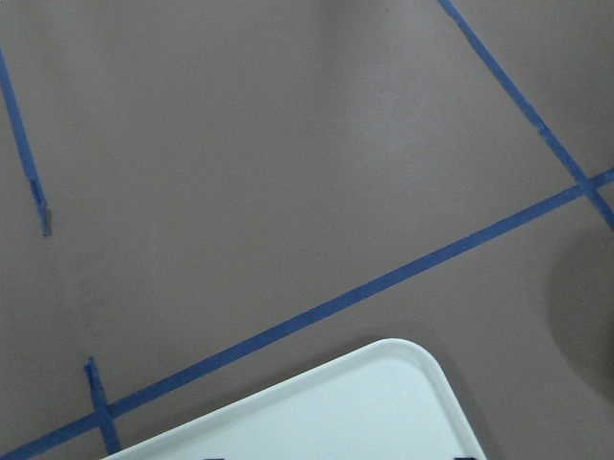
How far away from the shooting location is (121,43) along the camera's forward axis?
1.360ft

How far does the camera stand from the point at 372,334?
322 millimetres

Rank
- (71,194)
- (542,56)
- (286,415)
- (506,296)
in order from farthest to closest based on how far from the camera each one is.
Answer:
(542,56) → (71,194) → (506,296) → (286,415)

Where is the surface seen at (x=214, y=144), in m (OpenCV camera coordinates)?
(-0.078, -0.072, 0.377)

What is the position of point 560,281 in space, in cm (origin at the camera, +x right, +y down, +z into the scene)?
(18.6, 3.8, 32.8)

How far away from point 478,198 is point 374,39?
6.83 inches

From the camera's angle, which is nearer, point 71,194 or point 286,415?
point 286,415

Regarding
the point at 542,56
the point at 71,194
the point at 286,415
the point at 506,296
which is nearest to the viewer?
the point at 286,415

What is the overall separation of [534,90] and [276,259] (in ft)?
0.86

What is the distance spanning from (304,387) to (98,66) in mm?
334

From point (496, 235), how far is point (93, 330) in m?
0.31

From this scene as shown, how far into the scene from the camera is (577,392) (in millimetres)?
303

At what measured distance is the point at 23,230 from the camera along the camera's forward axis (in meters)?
0.36

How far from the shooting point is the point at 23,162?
0.38m

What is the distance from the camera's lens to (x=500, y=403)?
0.995ft

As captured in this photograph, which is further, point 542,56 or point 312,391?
point 542,56

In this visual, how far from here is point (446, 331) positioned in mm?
320

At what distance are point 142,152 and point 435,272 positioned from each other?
25.7 centimetres

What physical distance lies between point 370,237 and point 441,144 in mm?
101

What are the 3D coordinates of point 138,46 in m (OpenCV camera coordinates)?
(-0.155, -0.169, 0.412)

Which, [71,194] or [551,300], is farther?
[71,194]

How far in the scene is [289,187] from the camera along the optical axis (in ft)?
1.19

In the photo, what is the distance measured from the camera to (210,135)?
380mm
